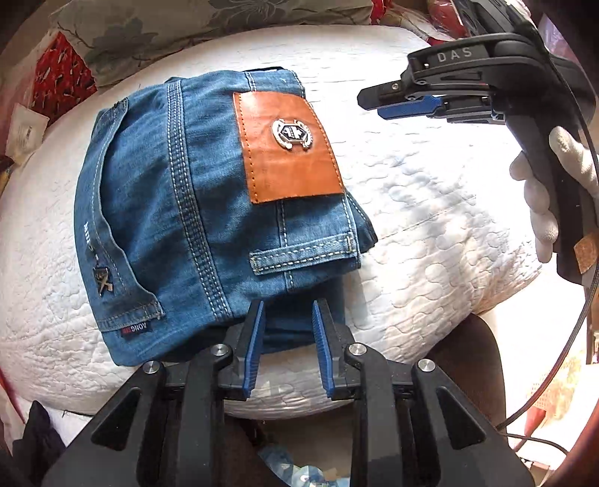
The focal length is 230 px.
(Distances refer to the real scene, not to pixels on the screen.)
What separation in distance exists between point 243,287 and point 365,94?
18.7cm

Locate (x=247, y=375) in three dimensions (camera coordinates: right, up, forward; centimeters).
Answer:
(-1.4, -4.2, 6.6)

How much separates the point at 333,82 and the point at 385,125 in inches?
3.37

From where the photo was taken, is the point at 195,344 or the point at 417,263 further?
the point at 417,263

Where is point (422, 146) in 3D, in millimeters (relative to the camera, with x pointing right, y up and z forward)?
(138, 103, 194)

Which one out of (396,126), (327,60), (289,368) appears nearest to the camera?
(289,368)

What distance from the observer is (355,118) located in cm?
20.3

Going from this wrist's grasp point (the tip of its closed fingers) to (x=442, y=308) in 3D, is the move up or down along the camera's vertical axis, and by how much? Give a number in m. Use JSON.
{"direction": "down", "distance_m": 0.022}

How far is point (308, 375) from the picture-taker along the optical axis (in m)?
0.16

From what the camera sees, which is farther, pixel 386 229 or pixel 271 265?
pixel 386 229

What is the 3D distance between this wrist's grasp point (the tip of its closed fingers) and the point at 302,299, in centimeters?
1.5

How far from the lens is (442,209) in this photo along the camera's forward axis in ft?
0.58

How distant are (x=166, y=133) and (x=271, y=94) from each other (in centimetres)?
7.7

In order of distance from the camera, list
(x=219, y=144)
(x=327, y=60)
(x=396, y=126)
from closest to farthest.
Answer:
(x=219, y=144) < (x=396, y=126) < (x=327, y=60)

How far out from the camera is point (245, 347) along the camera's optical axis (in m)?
0.08

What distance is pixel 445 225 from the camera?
6.90 inches

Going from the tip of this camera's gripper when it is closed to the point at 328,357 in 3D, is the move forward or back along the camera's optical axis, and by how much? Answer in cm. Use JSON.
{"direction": "back", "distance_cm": 5.7}

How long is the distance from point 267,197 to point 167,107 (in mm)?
104

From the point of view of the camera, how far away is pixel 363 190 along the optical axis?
0.599 ft

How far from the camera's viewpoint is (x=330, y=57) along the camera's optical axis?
0.782ft

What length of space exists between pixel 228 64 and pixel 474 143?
338 mm

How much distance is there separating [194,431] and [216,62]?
0.37 meters

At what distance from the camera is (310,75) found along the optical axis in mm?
223

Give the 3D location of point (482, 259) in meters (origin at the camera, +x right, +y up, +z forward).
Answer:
(0.197, -0.014, 0.174)

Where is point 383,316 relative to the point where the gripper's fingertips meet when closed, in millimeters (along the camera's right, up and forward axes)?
(74, -21, 36)

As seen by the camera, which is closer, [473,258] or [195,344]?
[195,344]

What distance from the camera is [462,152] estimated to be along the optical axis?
19.4 cm
